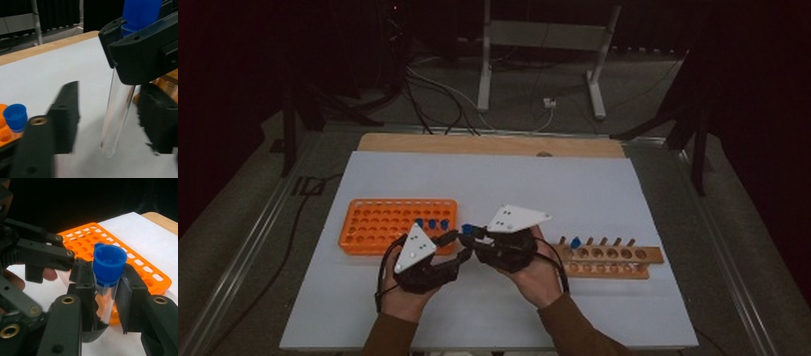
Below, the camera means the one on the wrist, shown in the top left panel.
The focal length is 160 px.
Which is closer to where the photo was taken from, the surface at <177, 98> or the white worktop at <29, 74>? surface at <177, 98>
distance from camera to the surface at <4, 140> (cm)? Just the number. 18.8
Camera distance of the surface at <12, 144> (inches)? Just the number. 2.7
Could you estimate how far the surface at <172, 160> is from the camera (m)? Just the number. 0.219
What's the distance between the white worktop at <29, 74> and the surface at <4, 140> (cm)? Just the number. 21.4
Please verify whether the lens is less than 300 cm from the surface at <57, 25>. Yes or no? Yes.
